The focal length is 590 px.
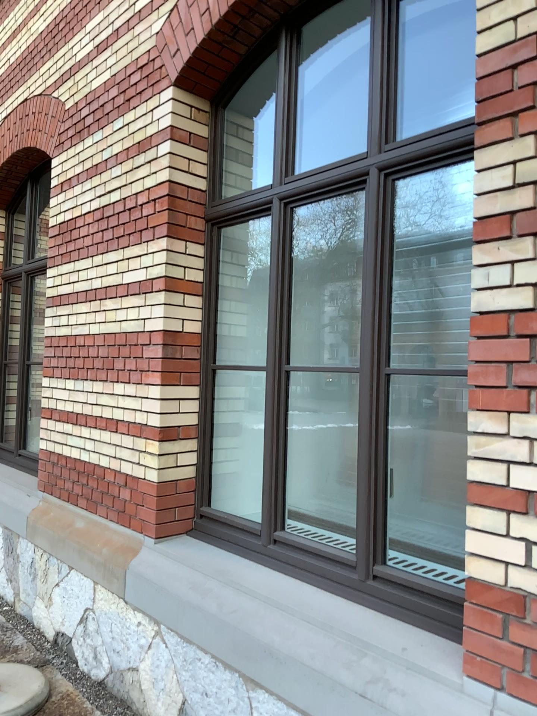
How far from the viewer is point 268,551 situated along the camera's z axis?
268 cm

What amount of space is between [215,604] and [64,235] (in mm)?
2733

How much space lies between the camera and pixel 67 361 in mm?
3914

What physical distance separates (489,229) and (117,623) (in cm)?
266

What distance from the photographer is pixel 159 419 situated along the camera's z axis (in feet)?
10.1

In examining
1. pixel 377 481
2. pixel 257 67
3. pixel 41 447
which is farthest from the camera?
pixel 41 447

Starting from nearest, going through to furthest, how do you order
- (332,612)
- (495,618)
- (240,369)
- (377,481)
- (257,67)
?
(495,618)
(332,612)
(377,481)
(257,67)
(240,369)

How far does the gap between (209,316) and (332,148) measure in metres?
1.25

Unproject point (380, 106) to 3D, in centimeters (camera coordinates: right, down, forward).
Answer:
(45, -97, 235)

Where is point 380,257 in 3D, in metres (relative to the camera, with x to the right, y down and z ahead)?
(0.44, -0.36, 2.32)

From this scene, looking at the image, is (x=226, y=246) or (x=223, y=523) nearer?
(x=223, y=523)

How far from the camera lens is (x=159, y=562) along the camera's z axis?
2850 millimetres

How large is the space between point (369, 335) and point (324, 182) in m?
0.72

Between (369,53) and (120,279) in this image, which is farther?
(120,279)

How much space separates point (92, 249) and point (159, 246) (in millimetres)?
762

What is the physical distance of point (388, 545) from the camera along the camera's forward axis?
2.64m

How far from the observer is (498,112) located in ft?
5.67

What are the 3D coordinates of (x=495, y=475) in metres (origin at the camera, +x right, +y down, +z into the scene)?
(0.64, 0.35, 1.67)

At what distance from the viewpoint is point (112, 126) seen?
3621 mm

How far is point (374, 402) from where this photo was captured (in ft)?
7.60

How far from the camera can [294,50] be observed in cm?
278

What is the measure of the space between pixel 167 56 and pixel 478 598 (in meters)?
2.86
